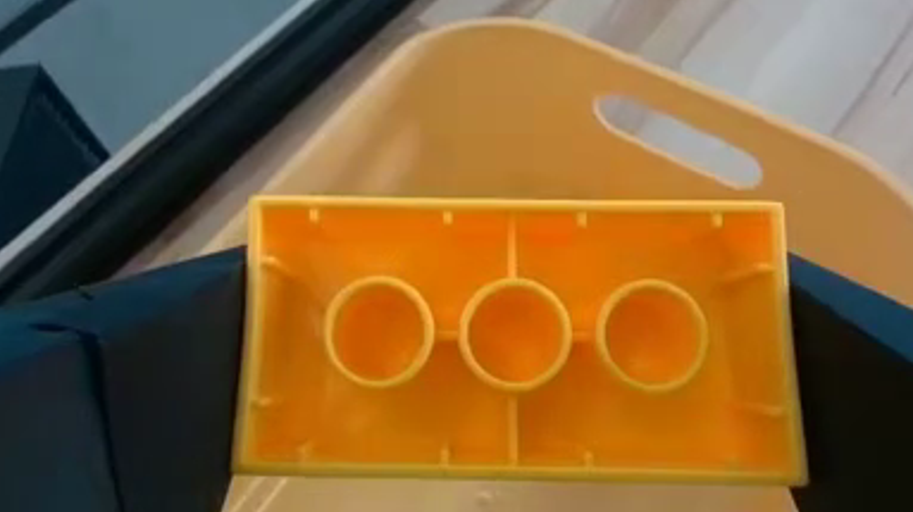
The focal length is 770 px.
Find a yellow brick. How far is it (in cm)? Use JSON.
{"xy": [518, 339], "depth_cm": 9.0}
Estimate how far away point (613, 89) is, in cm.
20.6
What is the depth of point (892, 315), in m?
0.080
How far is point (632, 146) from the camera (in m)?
0.214
